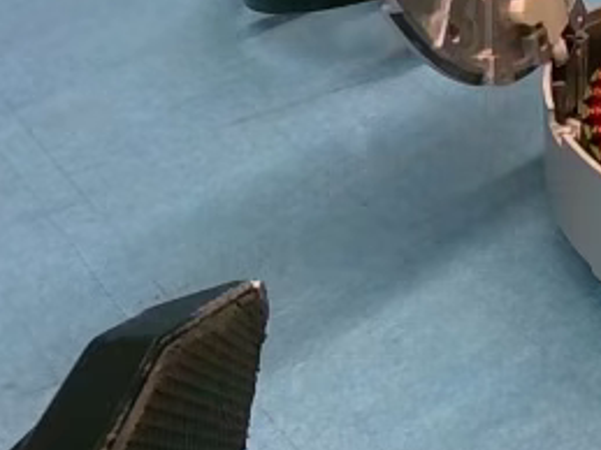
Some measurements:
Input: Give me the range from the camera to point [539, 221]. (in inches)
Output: about 7.4 inches
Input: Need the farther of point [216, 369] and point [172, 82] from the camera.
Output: point [172, 82]
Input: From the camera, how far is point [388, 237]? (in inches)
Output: about 7.6 inches
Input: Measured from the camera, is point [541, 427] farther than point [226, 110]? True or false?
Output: false
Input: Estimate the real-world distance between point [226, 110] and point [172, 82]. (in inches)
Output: about 0.8 inches
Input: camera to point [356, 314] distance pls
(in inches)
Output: about 7.0 inches
